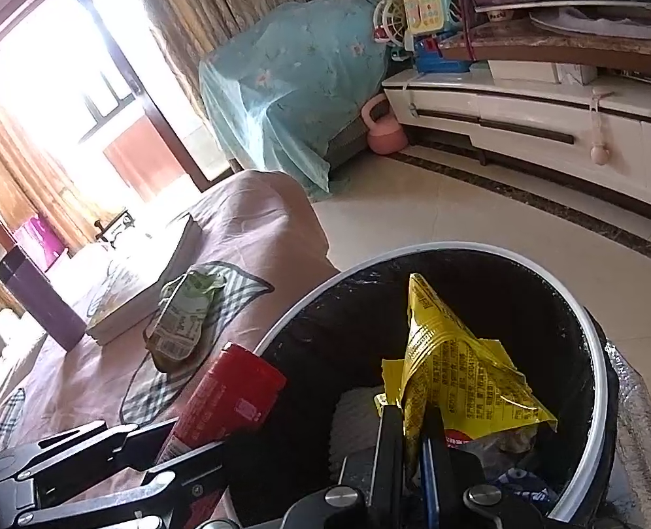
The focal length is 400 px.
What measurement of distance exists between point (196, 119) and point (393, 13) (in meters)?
1.50

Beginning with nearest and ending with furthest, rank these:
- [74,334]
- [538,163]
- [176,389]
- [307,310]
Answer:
[307,310] < [176,389] < [74,334] < [538,163]

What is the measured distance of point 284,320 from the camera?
258mm

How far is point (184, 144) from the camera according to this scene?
2.50 metres

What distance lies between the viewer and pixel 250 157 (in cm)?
203.3

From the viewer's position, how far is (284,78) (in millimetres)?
1582

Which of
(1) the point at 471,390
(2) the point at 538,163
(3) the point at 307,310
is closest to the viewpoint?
(1) the point at 471,390

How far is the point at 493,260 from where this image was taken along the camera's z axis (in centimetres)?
20.7

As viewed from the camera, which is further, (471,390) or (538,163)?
(538,163)

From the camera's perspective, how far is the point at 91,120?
10.485 feet

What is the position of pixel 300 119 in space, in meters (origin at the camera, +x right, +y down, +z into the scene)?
(-0.118, -0.580, 1.547)

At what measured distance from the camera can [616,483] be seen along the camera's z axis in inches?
9.87

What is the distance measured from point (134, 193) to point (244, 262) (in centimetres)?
368.3

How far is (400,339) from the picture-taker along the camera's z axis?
268mm

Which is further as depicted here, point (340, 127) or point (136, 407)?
point (340, 127)

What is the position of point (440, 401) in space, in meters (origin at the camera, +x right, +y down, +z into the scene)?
(0.035, 0.043, 0.117)

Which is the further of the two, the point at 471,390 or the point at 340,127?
the point at 340,127

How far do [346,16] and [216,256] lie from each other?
1497 millimetres

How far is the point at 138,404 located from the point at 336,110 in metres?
1.46

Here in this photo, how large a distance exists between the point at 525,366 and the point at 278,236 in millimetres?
296

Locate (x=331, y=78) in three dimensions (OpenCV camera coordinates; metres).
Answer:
(-0.006, -0.762, 1.531)

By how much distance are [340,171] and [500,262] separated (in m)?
1.65

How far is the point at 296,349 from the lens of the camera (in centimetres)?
25.7
